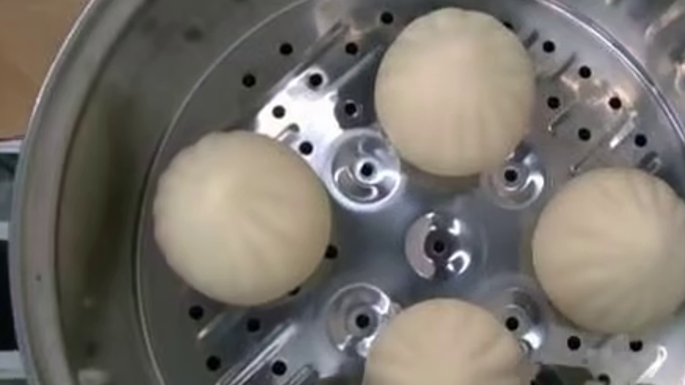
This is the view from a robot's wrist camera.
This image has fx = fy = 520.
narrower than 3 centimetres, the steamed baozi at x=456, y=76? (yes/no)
No.
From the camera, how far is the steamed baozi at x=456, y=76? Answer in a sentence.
Measured from the camera, the steamed baozi at x=456, y=76 is 21.0 centimetres away.
